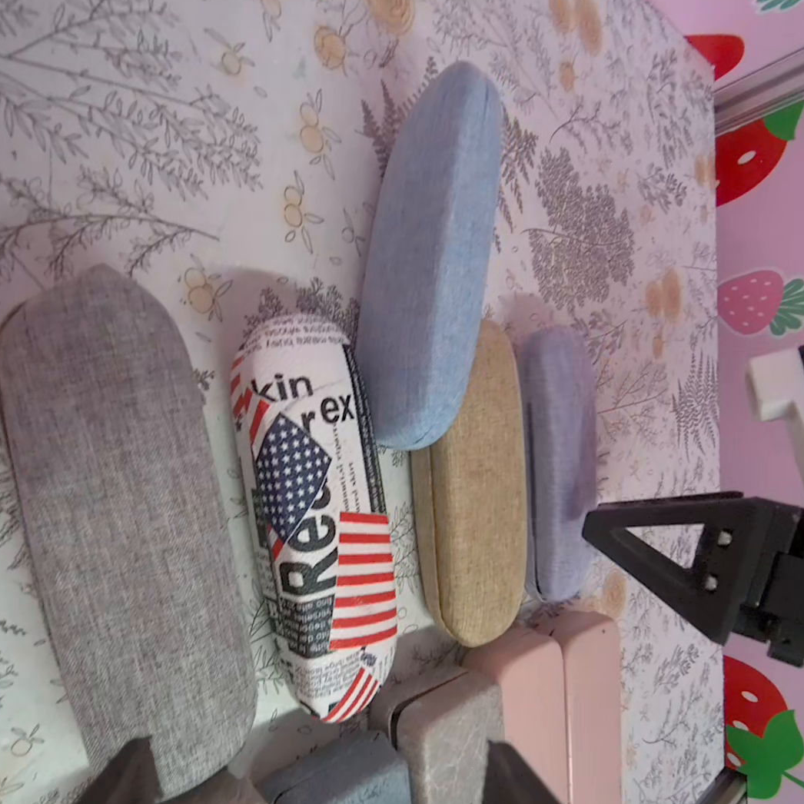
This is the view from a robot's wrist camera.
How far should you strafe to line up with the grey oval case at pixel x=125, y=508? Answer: My estimate is 64 mm left.
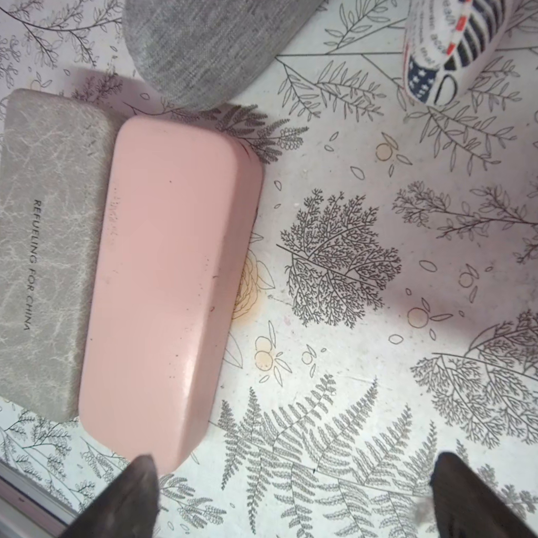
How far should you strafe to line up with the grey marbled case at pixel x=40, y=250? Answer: My estimate is 143 mm left.
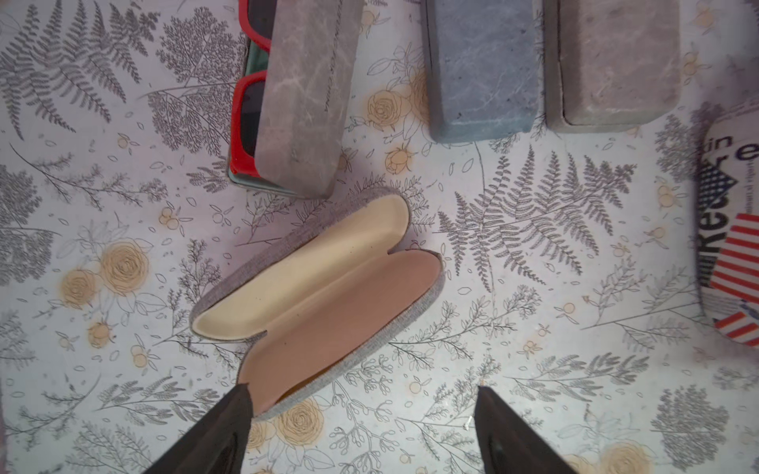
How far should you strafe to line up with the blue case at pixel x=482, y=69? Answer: My estimate is 74 mm right.
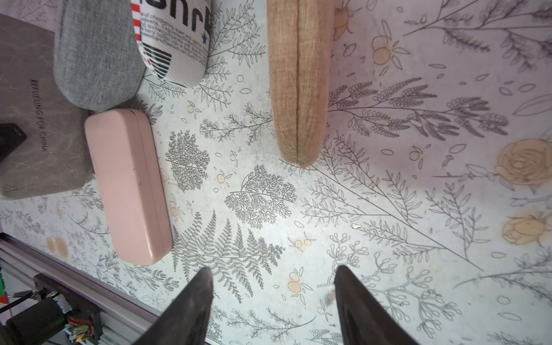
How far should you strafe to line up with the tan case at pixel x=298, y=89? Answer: My estimate is 13 mm right.
